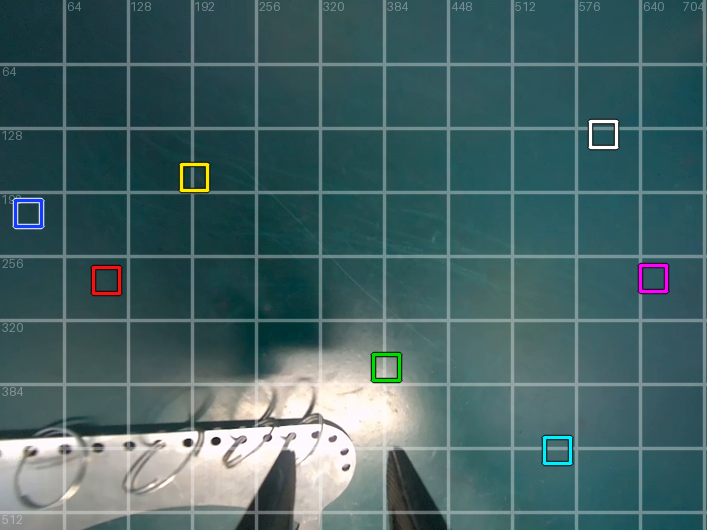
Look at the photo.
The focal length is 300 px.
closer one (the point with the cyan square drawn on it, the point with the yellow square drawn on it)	the point with the yellow square drawn on it
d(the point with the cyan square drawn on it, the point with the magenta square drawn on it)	4 inches
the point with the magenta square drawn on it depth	7 inches
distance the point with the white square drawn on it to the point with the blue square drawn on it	9 inches
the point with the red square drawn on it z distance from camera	4 inches
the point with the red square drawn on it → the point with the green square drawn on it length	4 inches
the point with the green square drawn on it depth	5 inches
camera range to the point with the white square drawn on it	6 inches
